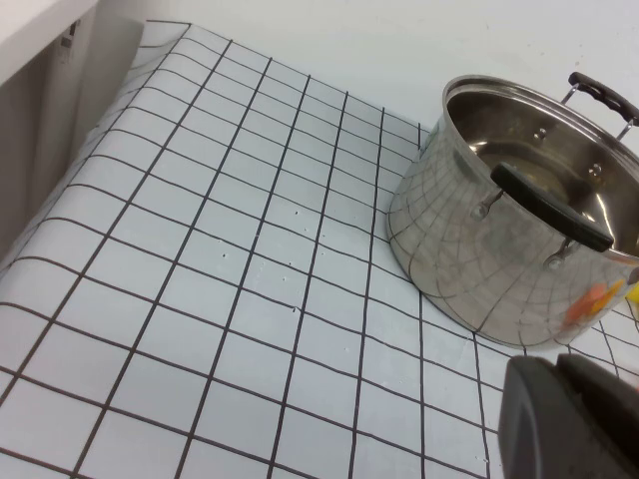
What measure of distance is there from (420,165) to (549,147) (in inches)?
6.07

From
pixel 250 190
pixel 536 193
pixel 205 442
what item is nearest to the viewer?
pixel 205 442

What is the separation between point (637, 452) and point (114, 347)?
31.4 cm

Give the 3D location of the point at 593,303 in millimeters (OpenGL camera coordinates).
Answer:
(213, -43, -467)

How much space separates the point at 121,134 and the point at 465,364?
0.332 meters

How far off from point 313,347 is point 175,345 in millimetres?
97

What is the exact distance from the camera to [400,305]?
484mm

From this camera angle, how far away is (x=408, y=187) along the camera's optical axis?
1.748ft

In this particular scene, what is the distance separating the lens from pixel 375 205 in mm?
571

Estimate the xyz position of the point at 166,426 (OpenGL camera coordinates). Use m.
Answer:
(-0.082, -0.098, -0.332)

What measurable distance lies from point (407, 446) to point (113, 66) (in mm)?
548

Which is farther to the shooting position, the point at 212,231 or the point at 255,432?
the point at 212,231

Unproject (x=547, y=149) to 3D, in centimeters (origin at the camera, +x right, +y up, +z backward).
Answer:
(22.5, 9.6, -59.0)

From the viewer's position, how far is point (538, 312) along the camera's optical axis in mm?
475

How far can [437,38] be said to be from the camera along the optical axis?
68.6 cm

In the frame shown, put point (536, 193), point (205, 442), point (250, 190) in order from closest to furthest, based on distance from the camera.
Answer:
point (205, 442) < point (536, 193) < point (250, 190)

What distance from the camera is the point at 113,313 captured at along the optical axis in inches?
14.50

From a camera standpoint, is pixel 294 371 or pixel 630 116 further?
pixel 630 116

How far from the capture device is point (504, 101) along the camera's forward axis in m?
0.569

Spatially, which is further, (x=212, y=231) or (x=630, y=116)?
(x=630, y=116)

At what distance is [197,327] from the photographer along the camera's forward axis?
0.387 meters

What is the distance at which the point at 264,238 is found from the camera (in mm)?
476

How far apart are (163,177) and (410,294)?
22.2 centimetres
